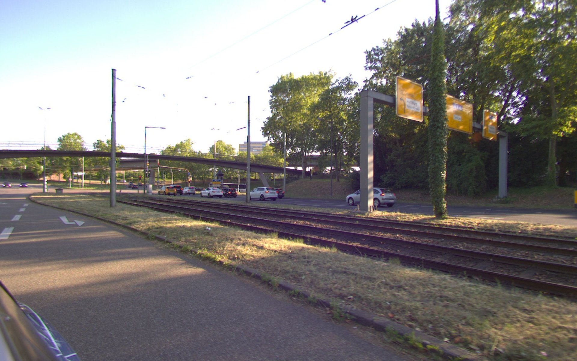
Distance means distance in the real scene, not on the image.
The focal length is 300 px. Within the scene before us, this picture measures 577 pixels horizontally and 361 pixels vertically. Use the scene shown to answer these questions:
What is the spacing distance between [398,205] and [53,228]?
20.6 m

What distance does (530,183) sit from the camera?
2605cm

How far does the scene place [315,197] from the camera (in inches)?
1698

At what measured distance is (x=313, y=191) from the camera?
45709 mm

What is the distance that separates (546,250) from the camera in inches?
268

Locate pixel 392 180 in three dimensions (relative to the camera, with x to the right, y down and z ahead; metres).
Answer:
(12.43, 0.15, 34.29)

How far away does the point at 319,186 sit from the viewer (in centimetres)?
4671

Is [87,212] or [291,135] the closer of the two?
[87,212]

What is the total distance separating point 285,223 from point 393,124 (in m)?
25.0

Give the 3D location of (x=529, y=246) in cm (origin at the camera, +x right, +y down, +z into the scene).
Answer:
(575, 151, 702)

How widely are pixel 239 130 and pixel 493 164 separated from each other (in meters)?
24.2

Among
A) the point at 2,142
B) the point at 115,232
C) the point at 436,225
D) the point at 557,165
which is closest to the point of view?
the point at 115,232

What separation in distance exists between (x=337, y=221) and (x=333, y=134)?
29641 millimetres

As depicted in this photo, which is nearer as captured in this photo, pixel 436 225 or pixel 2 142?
pixel 436 225

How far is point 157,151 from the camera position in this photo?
50.1m

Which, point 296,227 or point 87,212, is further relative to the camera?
point 87,212

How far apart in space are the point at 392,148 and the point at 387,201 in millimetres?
15464

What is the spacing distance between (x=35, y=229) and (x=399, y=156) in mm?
35303

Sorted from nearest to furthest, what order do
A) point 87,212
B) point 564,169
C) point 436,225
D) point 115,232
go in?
point 115,232 < point 436,225 < point 87,212 < point 564,169

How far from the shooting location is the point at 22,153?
142 ft

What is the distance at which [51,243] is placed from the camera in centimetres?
802

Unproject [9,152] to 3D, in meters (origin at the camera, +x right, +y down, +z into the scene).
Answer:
(-38.99, -3.80, 42.57)

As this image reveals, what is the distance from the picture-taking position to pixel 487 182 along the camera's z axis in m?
28.2
